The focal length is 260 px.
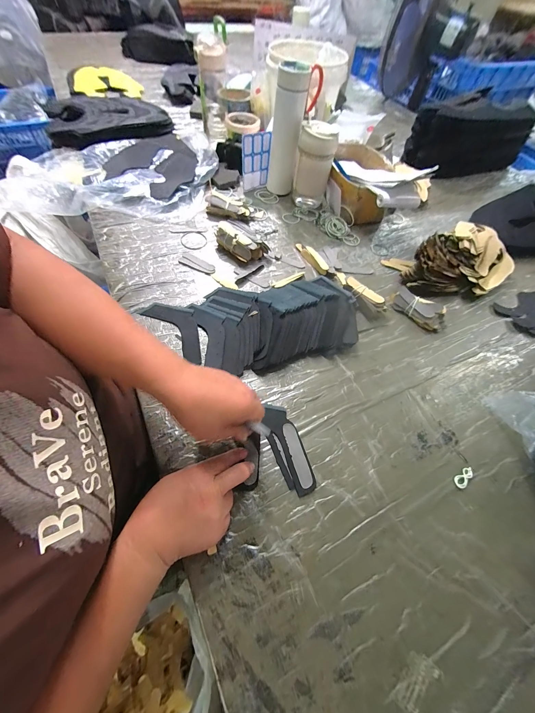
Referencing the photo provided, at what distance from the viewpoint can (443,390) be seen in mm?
417

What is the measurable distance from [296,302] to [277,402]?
0.590 ft

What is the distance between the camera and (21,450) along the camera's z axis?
18.2 centimetres

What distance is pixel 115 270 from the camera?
49.5 centimetres

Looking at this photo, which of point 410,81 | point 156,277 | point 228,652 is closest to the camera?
point 228,652

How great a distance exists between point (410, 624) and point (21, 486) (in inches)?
14.76

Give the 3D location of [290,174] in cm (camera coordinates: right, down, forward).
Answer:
(5.8, -45.8, 66.2)

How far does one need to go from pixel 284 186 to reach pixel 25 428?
740 millimetres

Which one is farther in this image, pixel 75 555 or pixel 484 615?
pixel 484 615

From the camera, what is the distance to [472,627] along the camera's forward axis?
27.1cm

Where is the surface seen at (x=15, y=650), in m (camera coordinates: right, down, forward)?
(-0.153, 0.179, 0.160)

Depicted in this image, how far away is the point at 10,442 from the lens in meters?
0.177

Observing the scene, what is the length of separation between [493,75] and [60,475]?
69.45 inches

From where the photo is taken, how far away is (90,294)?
9.98 inches

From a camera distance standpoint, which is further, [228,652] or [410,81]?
[410,81]

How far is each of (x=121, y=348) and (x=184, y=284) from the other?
11.06 inches

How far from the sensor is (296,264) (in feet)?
1.828

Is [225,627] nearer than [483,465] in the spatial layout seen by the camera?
Yes

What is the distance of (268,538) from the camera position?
11.78 inches

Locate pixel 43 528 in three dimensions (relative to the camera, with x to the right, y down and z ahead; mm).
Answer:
(-159, 122, 186)

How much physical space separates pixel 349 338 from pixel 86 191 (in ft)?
2.106

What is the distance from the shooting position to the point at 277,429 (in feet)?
1.186

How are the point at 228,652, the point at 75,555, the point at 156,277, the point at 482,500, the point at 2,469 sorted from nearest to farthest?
the point at 2,469
the point at 75,555
the point at 228,652
the point at 482,500
the point at 156,277
